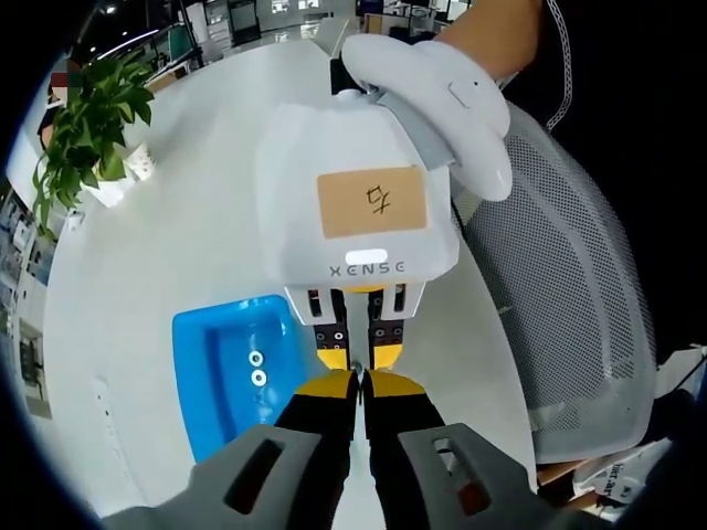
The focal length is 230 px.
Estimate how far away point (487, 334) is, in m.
0.218
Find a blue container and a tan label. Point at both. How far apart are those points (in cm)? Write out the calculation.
Blue container: at (214, 339), depth ~ 20.5 cm
Tan label: at (369, 201), depth ~ 5.1 cm
Offset across the image ~ 18.0 cm
Depth offset = 20.5 - 5.1 = 15.4 cm
Straight-line distance = sqrt(offset across the image**2 + depth offset**2) = sqrt(18.0**2 + 15.4**2) = 23.7 cm
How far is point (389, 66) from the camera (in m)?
0.039
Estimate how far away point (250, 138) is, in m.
0.350
